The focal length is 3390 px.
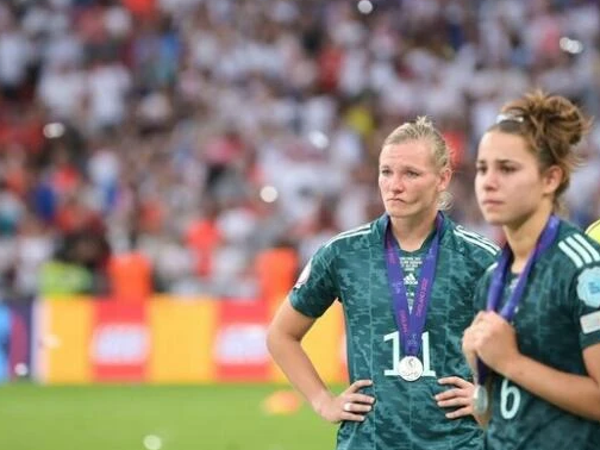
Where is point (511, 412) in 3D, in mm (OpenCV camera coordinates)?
(642, 570, 10309)

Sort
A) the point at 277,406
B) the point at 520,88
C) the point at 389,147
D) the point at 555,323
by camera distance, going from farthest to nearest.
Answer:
the point at 520,88, the point at 277,406, the point at 389,147, the point at 555,323

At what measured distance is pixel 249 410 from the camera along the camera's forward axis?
36.5 metres

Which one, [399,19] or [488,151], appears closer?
[488,151]

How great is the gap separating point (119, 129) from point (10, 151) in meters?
1.97

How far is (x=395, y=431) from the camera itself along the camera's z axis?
12.4 meters

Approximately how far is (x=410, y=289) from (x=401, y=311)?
0.10 meters

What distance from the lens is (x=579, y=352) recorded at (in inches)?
405

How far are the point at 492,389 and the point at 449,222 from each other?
240 centimetres

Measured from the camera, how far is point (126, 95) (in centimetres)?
5002

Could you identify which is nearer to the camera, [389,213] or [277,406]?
[389,213]

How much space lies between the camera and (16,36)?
51.5 metres

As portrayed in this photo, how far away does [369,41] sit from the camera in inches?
1916

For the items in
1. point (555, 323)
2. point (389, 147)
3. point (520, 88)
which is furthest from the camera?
point (520, 88)

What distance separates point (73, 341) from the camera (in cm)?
4213

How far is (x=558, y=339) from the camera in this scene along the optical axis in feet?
33.7

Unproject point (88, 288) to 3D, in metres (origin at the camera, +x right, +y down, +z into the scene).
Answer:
(-2.70, 0.81, 43.35)

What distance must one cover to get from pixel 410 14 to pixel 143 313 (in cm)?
900

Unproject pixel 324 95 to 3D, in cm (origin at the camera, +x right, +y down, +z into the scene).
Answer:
(35, -184, 4835)

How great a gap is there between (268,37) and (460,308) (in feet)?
122

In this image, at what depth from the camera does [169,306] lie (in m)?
41.6

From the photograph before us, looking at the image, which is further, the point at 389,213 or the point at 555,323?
the point at 389,213

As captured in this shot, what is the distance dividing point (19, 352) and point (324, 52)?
29.9ft
